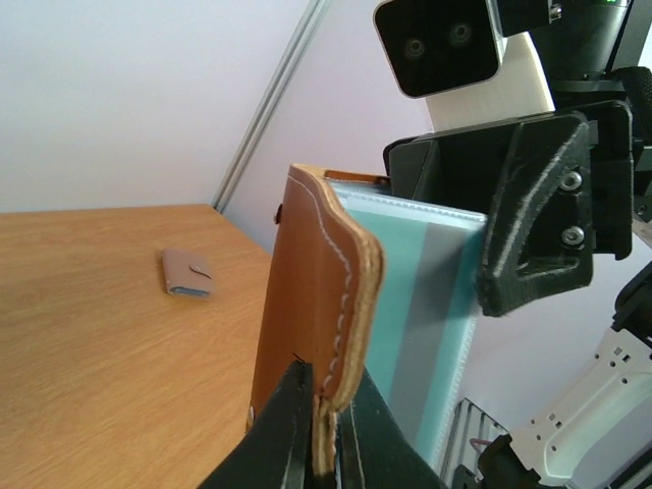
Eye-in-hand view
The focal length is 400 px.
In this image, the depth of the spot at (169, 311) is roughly 23 in.
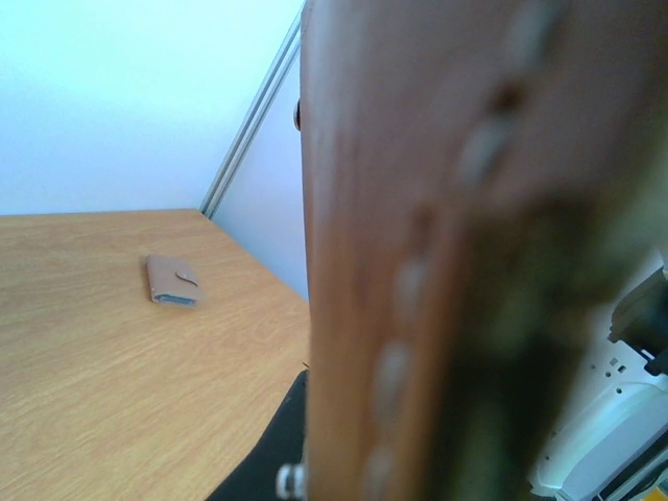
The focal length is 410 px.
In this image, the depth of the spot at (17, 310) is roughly 19 in.
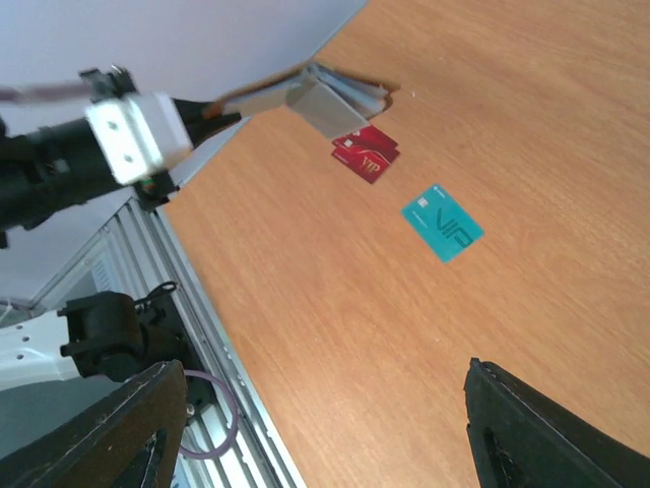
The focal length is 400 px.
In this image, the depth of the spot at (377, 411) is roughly 16 in.
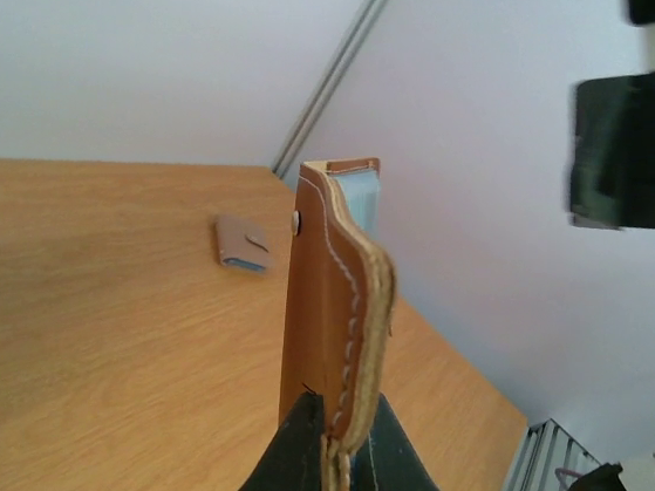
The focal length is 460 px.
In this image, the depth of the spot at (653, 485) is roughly 17 in.
